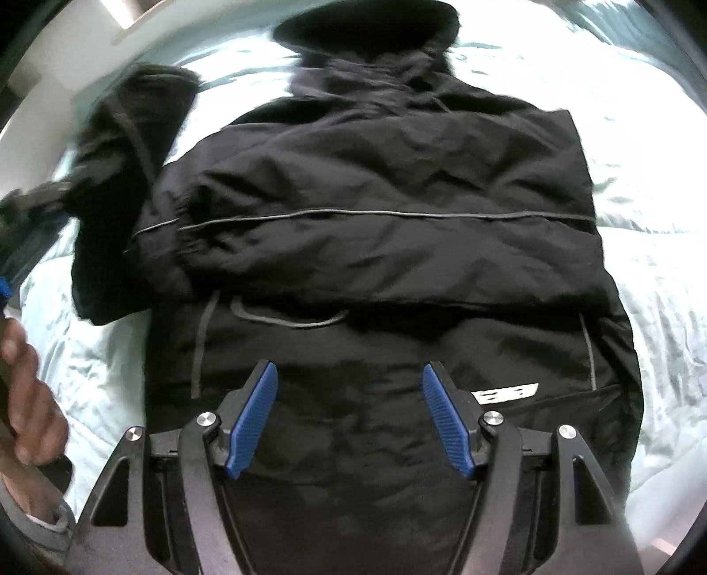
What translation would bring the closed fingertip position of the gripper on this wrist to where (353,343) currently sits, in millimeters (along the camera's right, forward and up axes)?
(0, 79, -4)

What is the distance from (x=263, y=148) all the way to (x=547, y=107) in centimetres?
39.1

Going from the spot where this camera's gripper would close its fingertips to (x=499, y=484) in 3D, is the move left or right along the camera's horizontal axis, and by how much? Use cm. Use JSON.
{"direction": "right", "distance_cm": 3.5}

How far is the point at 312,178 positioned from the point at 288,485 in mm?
267

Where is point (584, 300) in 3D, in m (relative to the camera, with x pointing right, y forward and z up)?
(0.204, 0.173, -0.007)

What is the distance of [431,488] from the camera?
0.161 metres

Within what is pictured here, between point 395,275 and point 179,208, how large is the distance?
235mm

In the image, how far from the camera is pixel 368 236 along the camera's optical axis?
0.213 m

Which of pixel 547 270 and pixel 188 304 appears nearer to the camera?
pixel 547 270

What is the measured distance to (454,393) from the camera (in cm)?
8.6

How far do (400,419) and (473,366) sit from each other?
0.068 m

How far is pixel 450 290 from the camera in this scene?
192mm

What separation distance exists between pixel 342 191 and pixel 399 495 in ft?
0.848

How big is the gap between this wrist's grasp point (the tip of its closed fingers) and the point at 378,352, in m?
0.078

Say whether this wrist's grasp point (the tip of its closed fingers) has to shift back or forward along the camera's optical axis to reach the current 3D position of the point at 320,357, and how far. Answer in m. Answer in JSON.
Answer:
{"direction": "forward", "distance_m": 0.078}

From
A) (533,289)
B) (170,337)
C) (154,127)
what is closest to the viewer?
(154,127)

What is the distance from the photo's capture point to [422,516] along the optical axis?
154mm

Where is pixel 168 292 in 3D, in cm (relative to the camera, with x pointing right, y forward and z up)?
(-18.6, 23.0, 0.0)

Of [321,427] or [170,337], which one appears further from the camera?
[170,337]

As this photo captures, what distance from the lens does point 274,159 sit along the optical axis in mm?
230

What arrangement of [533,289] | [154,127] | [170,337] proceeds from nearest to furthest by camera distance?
[154,127], [533,289], [170,337]

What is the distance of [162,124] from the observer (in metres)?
0.100

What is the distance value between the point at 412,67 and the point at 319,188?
21.3cm

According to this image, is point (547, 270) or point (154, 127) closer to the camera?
point (154, 127)

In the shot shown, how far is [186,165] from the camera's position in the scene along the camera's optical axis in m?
0.277

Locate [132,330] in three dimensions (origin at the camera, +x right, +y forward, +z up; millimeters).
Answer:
(-268, 250, -47)

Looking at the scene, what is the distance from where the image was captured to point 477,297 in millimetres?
188
